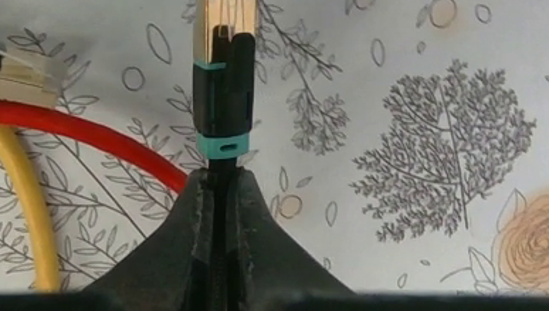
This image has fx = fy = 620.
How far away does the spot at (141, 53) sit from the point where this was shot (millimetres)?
155 mm
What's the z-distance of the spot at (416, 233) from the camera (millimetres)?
208 mm
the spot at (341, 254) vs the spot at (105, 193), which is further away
the spot at (341, 254)
